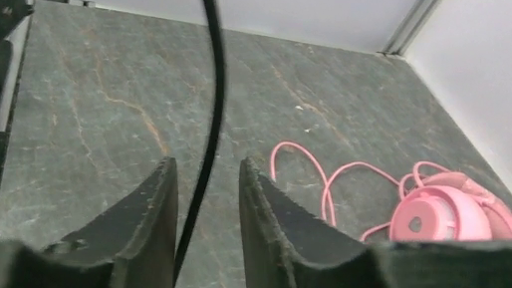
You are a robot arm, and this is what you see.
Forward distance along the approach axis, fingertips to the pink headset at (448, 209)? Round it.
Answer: Approximately 12 centimetres
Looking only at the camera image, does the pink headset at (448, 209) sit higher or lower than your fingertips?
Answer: Lower
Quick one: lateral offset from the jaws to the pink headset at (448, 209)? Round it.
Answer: Right 24 centimetres
